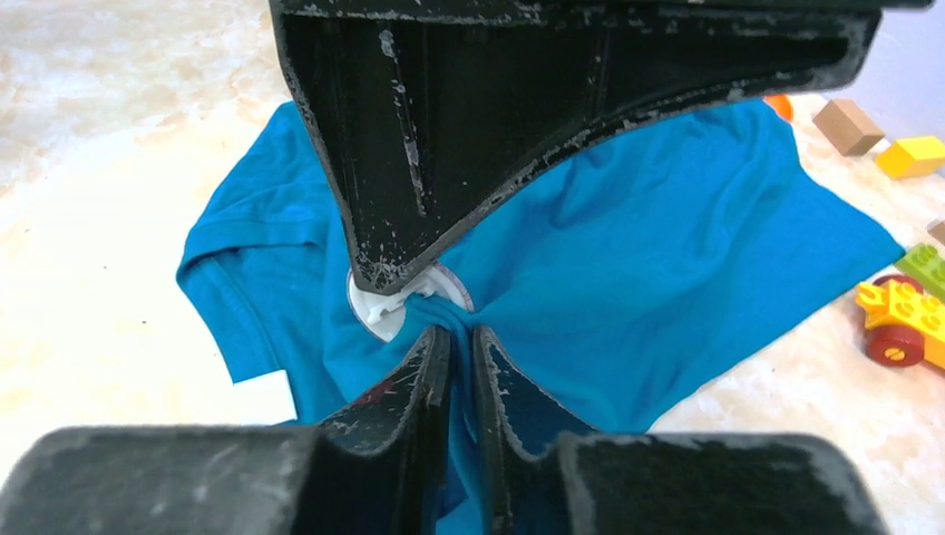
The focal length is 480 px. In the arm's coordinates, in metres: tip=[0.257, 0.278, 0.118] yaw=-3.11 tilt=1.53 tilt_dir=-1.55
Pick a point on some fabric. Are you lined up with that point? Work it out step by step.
Fabric: pixel (664, 253)
Spot straight below the gripper: (460, 337)
Offset right in the image ≈ 0.141 m
Offset up in the image ≈ 0.119 m
Image right, in the arm's axes = (cos(yaw), sin(yaw)) = (cos(-3.11), sin(-3.11)) = (-1.000, -0.032)
Image up, in the arm's axes = (-sin(yaw), cos(yaw)) = (0.032, -1.000)
Move = offset right × image right + offset up × image up = 0.141 × (-1.000, -0.032) + 0.119 × (0.032, -1.000) = (-0.137, -0.124) m
Target = tip + move = (0.257, 0.278) + (-0.137, -0.124) = (0.120, 0.154) m
Distance to move = √((-0.137)² + (-0.124)²) = 0.185 m
Lined up (within 0.02 m)? 0.185 ≥ 0.02, so no
